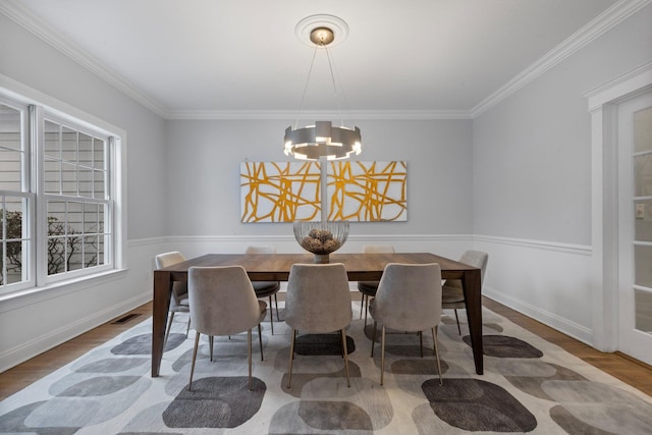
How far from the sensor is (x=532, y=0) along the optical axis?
2135 mm

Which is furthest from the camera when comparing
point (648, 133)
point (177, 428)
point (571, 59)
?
point (571, 59)

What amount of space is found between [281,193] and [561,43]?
3447 mm

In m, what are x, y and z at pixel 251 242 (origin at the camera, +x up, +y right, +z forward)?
(-0.38, -1.11, 4.41)

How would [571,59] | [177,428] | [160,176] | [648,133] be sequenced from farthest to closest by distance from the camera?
[160,176]
[571,59]
[648,133]
[177,428]

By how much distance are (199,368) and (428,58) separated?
133 inches

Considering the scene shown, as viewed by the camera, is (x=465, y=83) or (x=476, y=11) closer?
(x=476, y=11)

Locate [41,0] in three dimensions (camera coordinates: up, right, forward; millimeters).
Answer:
(1541, -2022, 2111)

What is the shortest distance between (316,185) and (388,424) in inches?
126

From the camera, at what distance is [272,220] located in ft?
14.3

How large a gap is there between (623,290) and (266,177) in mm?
3954

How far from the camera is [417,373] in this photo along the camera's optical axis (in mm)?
2053

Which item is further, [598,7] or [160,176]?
[160,176]

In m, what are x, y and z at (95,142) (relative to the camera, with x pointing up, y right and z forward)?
(0.82, -2.51, 3.23)

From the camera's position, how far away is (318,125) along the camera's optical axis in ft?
7.00

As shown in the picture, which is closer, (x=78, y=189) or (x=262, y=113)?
(x=78, y=189)

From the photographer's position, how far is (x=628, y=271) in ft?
7.61

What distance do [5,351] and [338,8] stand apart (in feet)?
11.3

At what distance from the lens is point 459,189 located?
4430mm

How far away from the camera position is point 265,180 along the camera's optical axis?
4.33 metres

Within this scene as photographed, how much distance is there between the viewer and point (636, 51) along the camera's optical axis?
2.15m

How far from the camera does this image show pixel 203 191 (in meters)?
4.39

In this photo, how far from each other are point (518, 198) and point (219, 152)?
3.98m
